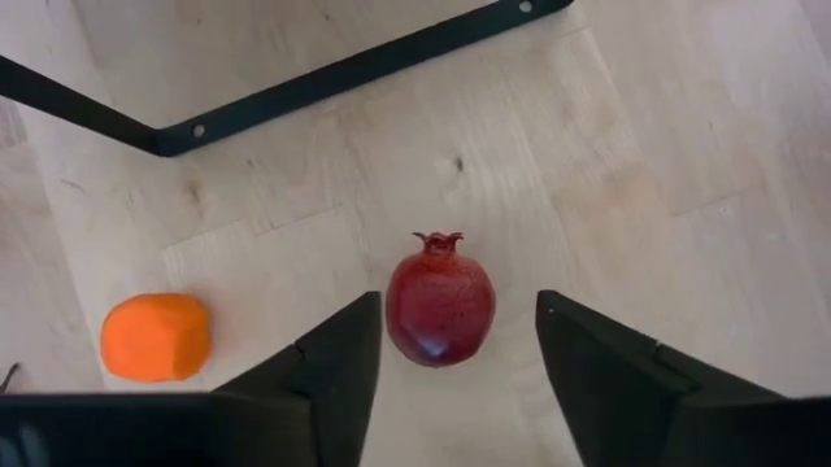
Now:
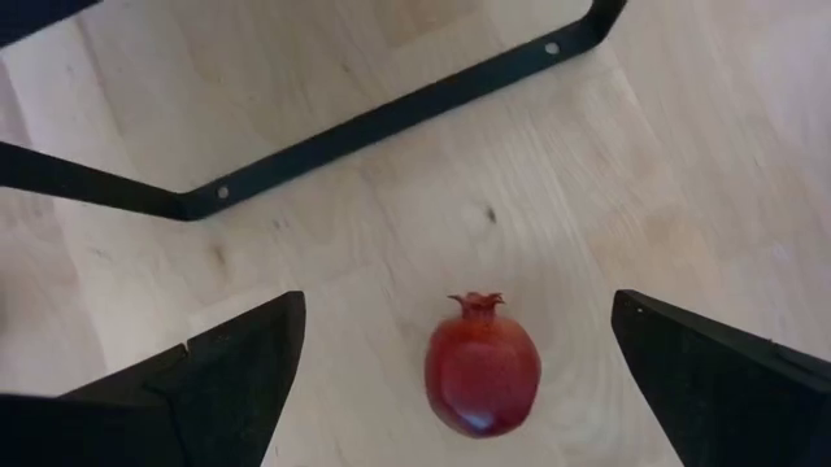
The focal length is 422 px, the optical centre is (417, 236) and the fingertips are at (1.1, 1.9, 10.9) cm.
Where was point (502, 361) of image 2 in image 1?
[457, 290]
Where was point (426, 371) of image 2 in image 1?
[387, 302]
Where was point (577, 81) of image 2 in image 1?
[548, 38]
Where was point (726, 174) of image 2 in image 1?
[682, 134]
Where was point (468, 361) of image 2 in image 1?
[425, 290]
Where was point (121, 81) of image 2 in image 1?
[100, 14]
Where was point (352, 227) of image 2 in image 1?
[324, 170]
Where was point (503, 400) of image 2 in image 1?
[457, 325]
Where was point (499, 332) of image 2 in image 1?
[457, 265]
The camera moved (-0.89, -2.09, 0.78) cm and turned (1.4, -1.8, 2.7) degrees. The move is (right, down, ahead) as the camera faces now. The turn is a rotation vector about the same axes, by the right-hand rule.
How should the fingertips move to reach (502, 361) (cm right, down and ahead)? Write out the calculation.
In image 1: (457, 290)
Lens distortion: small
Corrected for the turn = (457, 290) rotated by (-1.4, 1.8, -2.7) degrees = (473, 298)
Parallax in y = 298 - 361 = -63 px
Pixels from centre = 298 - 236 = 62 px
Depth = (focal length · move down - pixels from centre · move ahead) / parallax = (422 · (-2.09) - 62 · 0.78) / (-63) = (-881.98 - 48.36) / (-63) = -930.34 / (-63) = 14.8 cm
Right of the camera = (x - centre x) · depth / focal length = (502 - 417) · 14.8 / 422 = 3.0 cm
Down from the camera = (y - centre y) · depth / focal length = (361 - 236) · 14.8 / 422 = 4.4 cm
Offset = (right, down, depth) - fingertips = (3.0, 4.4, 14.8) - (1.1, 1.9, 10.9) = (1.9, 2.5, 3.9) cm
Would the fingertips close on that exact spot? no
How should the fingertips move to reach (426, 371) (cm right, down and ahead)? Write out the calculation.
In image 1: (387, 302)
Lens distortion: small
Corrected for the turn = (387, 302) rotated by (-1.4, 1.8, -2.7) degrees = (404, 314)
Parallax in y = 314 - 371 = -57 px
Pixels from centre = 314 - 236 = 78 px
Depth = (focal length · move down - pixels from centre · move ahead) / parallax = (422 · (-2.09) - 78 · 0.78) / (-57) = (-881.98 - 60.84) / (-57) = -942.82 / (-57) = 16.5 cm
Right of the camera = (x - centre x) · depth / focal length = (426 - 417) · 16.5 / 422 = 0.4 cm
Down from the camera = (y - centre y) · depth / focal length = (371 - 236) · 16.5 / 422 = 5.3 cm
Offset = (right, down, depth) - fingertips = (0.4, 5.3, 16.5) - (1.1, 1.9, 10.9) = (-0.7, 3.4, 5.6) cm
Would the fingertips close on that exact spot? no
